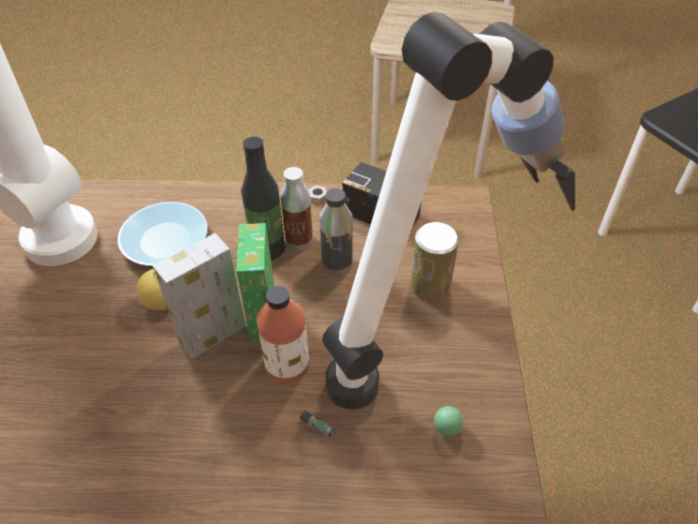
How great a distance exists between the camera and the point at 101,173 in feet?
7.75

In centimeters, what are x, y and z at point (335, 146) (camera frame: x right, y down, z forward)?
(-5.0, -43.7, 246.0)

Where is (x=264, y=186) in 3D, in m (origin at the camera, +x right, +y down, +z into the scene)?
(-0.131, -0.118, 1.007)

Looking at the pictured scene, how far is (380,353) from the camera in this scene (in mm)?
863

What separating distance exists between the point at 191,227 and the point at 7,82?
1.231 ft

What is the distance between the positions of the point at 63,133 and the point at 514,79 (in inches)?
90.30

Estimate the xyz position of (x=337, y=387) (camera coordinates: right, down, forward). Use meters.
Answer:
(-0.016, 0.177, 0.913)

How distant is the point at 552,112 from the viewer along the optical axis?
70.9cm

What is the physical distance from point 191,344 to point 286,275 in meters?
0.21

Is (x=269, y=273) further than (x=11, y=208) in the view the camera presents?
No

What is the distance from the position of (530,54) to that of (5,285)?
2.989ft

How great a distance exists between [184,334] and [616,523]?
116.2 centimetres

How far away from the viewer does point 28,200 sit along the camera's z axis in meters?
1.00

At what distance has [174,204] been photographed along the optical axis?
1182mm

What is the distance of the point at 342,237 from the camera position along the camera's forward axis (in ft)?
3.37

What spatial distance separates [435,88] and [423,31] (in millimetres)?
52

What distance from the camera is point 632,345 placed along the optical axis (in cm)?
185.4

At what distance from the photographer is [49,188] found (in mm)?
1025

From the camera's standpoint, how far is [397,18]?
86.04 inches
